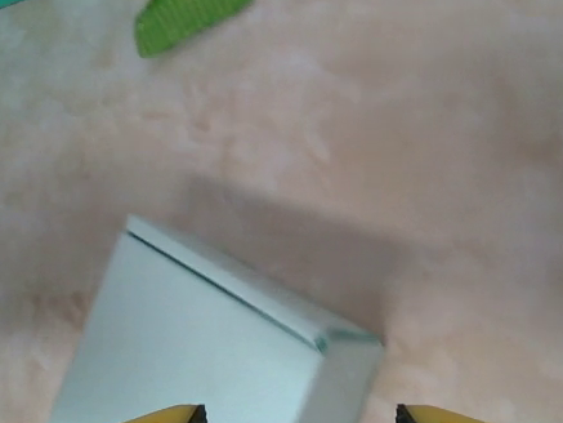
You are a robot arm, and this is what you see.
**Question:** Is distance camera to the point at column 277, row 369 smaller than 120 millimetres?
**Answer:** no

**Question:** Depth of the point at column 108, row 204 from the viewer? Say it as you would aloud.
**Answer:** two hundred seventy-six millimetres

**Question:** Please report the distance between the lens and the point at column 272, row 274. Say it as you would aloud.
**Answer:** two hundred eleven millimetres

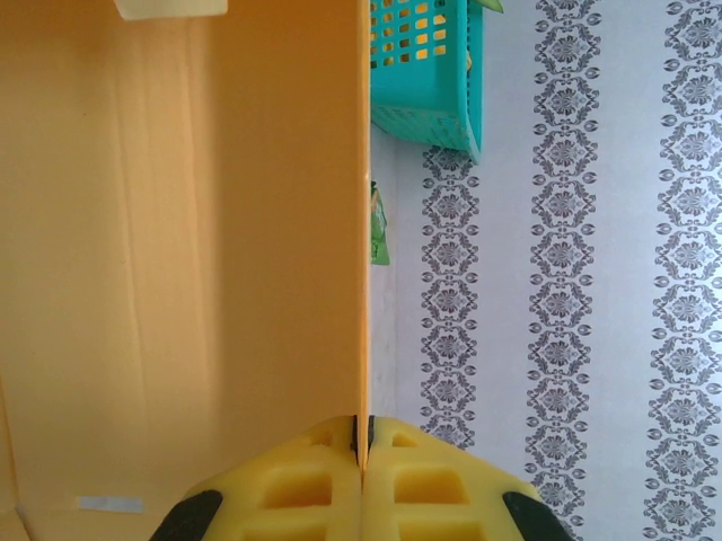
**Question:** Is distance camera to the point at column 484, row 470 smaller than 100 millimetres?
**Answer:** yes

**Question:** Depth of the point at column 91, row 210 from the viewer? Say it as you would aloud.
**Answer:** one hundred eight millimetres

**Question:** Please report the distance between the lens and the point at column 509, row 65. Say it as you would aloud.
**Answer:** five hundred twenty-eight millimetres

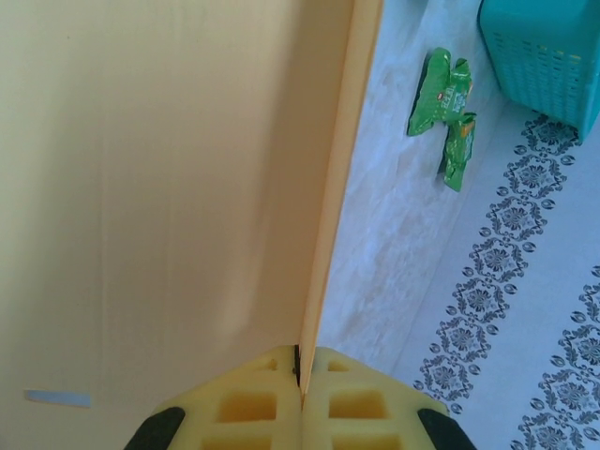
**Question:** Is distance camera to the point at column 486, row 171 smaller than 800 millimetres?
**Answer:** yes

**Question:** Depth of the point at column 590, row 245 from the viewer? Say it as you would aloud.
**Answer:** four hundred forty-one millimetres

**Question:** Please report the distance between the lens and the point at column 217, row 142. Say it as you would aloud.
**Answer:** one hundred sixty-six millimetres

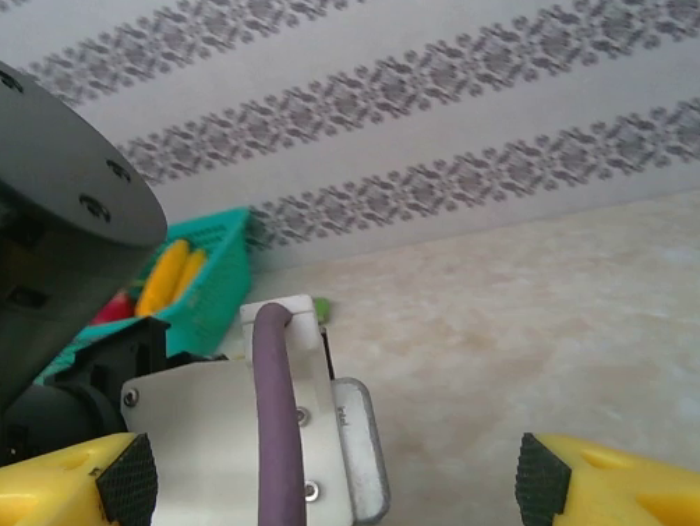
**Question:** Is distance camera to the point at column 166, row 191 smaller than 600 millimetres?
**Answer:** no

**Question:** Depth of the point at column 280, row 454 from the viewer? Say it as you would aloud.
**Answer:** ninety-five millimetres

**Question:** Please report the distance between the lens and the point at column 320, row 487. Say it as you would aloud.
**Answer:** one hundred forty-five millimetres

